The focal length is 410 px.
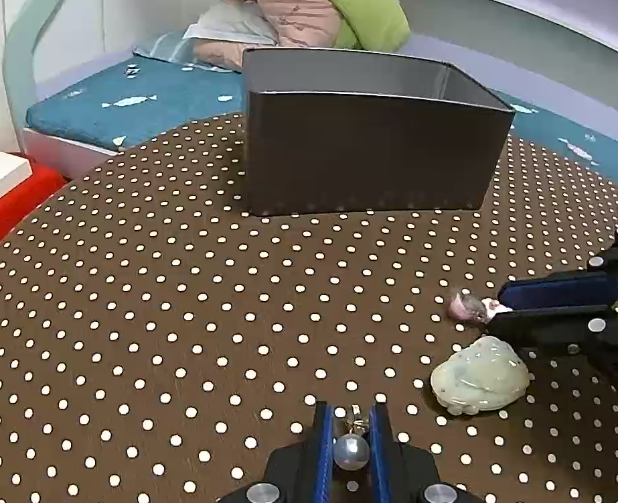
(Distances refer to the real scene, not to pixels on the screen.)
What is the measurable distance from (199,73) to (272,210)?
4.122 ft

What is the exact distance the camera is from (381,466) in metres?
0.08

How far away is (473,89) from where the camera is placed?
0.23 metres

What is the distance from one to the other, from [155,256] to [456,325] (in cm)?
14.3

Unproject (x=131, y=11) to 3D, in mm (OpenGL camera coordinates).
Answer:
(-693, 941, -1279)

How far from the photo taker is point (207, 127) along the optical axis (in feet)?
0.97

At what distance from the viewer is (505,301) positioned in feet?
0.55

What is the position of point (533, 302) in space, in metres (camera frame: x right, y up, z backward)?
(0.098, -0.020, -0.160)

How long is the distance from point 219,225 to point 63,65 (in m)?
1.39

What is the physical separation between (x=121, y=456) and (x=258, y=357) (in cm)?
6.3

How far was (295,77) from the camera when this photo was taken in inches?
9.97

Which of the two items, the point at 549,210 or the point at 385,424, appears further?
the point at 549,210

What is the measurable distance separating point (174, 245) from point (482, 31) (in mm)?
1626

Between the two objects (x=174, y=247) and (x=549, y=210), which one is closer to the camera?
(x=174, y=247)

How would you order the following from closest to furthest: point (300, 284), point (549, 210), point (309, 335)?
point (309, 335), point (300, 284), point (549, 210)

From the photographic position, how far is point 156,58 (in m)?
1.39

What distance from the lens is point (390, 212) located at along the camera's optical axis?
0.745ft

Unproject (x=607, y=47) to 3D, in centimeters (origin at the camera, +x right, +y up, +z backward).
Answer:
(107.2, 82.6, -110.3)

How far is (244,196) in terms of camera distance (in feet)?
0.75

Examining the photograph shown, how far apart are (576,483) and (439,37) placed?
5.601 ft

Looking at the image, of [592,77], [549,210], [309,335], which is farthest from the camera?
[592,77]

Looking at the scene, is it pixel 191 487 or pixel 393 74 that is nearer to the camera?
pixel 191 487

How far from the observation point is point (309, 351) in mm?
153
